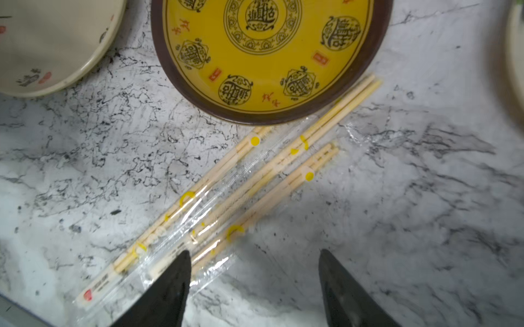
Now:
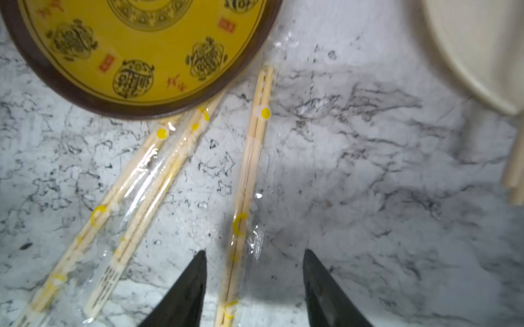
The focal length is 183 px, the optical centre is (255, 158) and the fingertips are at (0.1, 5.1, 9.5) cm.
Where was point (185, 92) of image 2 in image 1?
[278, 107]
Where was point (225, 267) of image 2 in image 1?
[284, 267]
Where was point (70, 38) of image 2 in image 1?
[190, 52]
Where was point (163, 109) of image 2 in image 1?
[256, 118]
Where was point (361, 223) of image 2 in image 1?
[423, 253]
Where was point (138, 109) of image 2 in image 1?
[236, 114]
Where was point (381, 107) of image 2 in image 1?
[453, 148]
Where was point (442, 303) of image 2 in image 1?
out of view
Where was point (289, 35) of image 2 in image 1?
[372, 73]
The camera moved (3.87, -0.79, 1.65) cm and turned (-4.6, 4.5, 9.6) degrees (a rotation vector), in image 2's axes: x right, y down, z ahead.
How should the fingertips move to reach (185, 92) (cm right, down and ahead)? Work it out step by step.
Match in image 1: (278, 107)
Lens distortion: small
Corrected for the turn = (278, 107) rotated by (4.6, -4.5, -9.6) degrees = (254, 89)
Disparity in x = 254 - 185 = 69 px
Pixels from centre = 254 - 255 = -1 px
Depth = (focal length * move right - pixels from centre * move ahead) / disparity = (183 * 3.87 - (-1) * 1.65) / 69 = (708.21 - (-1.65)) / 69 = 709.86 / 69 = 10.3 cm
Right of the camera ~ -3.9 cm
Down from the camera ~ -3.5 cm
From the fingertips = (right, down, depth) - fingertips = (-3.9, -3.5, 10.3) - (0.1, 5.1, 9.5) = (-4.0, -8.6, 0.8) cm
Would closing now pinch that exact spot? no
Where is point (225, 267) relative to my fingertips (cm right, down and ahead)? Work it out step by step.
Match in image 1: (284, 267)
Lens distortion: small
Corrected for the turn = (284, 267) rotated by (4.6, -4.5, -9.6) degrees = (284, 242)
Disparity in x = 284 - 225 = 59 px
Pixels from centre = 284 - 255 = 29 px
Depth = (focal length * move right - pixels from centre * move ahead) / disparity = (183 * 3.87 - 29 * 1.65) / 59 = (708.21 - 47.85) / 59 = 660.36 / 59 = 11.2 cm
Right of the camera ~ -1.8 cm
Down from the camera ~ 6.2 cm
From the fingertips = (right, down, depth) - fingertips = (-1.8, 6.2, 11.2) - (0.1, 5.1, 9.5) = (-1.9, 1.1, 1.7) cm
Would closing now pinch that exact spot? no
